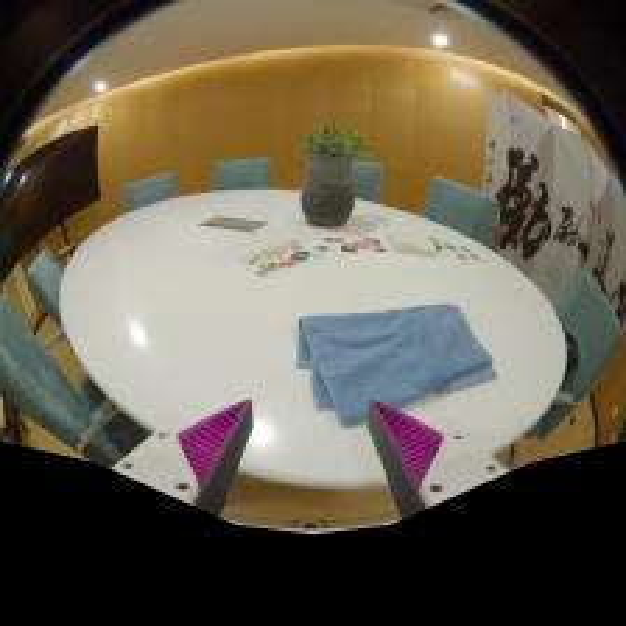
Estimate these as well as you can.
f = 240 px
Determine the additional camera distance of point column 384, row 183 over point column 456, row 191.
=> 4.2 ft.
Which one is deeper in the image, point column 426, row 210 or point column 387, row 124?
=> Point column 387, row 124.
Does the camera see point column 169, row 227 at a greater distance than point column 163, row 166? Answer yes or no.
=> No.
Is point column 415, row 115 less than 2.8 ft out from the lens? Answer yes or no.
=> No.
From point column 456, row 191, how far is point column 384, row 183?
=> 4.9 ft.
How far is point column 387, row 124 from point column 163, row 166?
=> 9.8 ft.
